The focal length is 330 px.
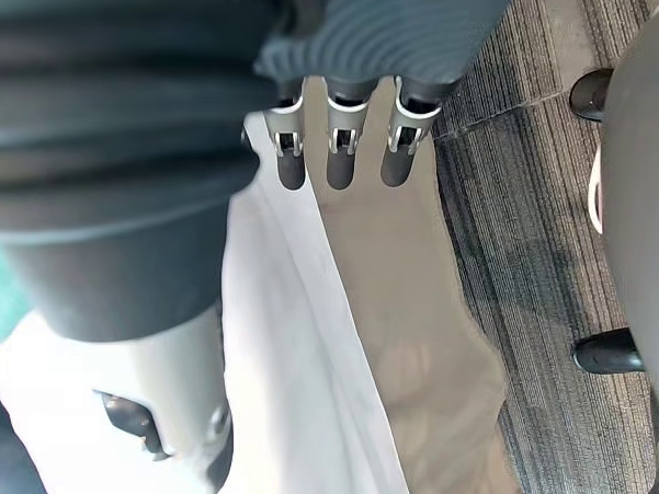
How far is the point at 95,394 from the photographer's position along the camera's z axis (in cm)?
6.9

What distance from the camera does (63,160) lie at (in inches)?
1.89

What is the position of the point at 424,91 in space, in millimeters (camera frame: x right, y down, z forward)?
(29, -48, 106)

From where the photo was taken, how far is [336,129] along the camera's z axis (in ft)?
0.492

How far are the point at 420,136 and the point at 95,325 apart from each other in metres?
0.132

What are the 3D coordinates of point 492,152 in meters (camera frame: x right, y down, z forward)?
(0.355, -0.205, 0.745)

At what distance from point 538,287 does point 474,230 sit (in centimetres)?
18.9

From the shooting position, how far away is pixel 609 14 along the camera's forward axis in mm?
585

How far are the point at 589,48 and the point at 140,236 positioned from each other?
2.688ft

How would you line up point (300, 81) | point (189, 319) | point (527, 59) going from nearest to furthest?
point (189, 319) < point (300, 81) < point (527, 59)

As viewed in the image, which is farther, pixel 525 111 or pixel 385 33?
pixel 525 111

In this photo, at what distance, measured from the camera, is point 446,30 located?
0.225ft

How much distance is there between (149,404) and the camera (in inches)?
2.78

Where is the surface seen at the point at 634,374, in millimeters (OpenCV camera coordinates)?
(642, 269, 697)

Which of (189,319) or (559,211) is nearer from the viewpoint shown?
(189,319)

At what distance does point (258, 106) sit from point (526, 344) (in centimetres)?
94.6

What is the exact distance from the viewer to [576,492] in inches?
33.65

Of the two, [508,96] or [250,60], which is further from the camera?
[508,96]

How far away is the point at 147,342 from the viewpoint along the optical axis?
0.217 ft

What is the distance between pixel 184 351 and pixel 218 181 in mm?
38

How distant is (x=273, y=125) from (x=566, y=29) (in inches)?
29.38

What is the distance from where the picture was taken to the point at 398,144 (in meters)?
0.149

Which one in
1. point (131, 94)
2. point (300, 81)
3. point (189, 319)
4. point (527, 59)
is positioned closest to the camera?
point (131, 94)
